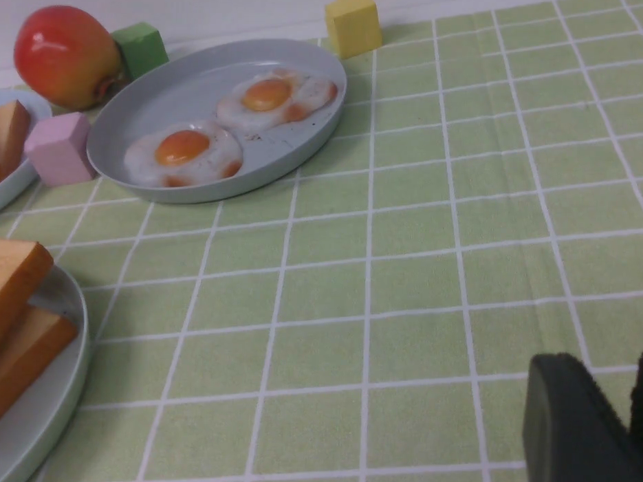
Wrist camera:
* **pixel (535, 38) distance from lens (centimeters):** 46.2
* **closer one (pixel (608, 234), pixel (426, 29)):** pixel (608, 234)
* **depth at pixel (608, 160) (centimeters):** 34.8
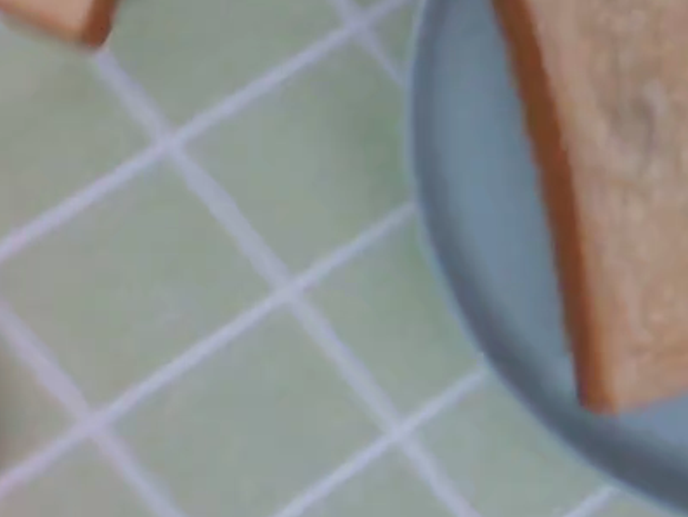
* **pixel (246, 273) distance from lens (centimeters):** 34.6
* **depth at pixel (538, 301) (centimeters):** 35.0
